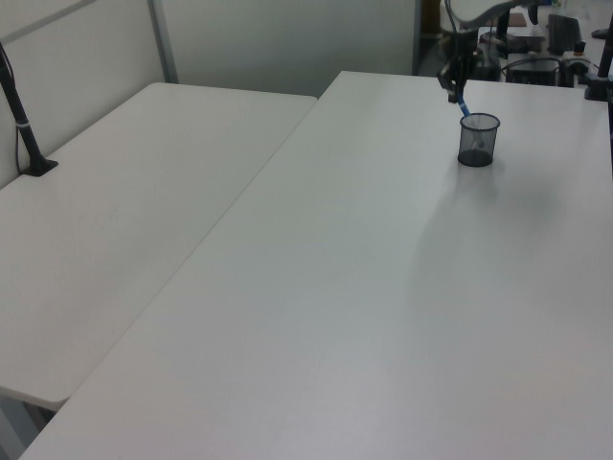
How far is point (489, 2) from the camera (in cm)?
104.3
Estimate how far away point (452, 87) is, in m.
1.312
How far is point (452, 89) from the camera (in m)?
1.316
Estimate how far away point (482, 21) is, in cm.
108.0
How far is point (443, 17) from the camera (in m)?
1.225
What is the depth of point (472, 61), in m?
1.337
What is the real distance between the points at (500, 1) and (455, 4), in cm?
8.5
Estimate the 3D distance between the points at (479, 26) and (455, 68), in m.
0.197
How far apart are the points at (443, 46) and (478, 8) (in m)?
0.216
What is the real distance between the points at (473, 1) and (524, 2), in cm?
9.0
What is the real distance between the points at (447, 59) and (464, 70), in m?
0.062
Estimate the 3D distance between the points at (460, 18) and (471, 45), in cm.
16.9
